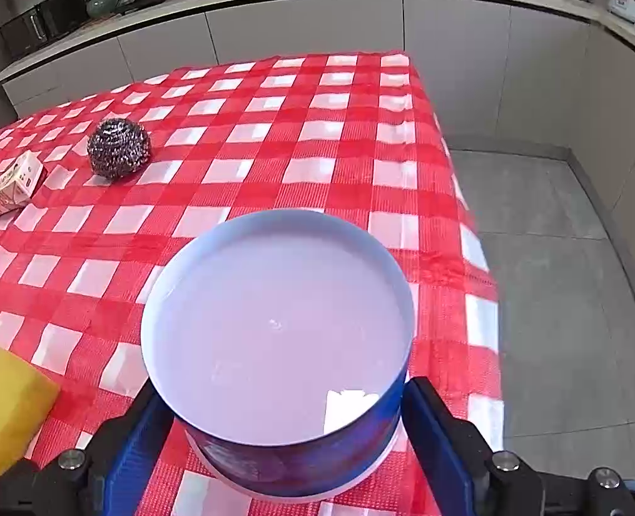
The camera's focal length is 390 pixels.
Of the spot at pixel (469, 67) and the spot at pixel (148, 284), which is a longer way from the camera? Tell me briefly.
It's the spot at pixel (469, 67).

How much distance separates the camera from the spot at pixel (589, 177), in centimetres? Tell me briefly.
139.0 centimetres.

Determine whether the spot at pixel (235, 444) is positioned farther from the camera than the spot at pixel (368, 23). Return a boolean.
false

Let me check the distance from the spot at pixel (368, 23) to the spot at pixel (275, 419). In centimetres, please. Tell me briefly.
Looks like 151.4 centimetres.

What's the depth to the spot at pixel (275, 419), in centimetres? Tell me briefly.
Approximately 8.2 centimetres.

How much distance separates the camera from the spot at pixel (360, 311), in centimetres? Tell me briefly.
Approximately 9.9 centimetres.

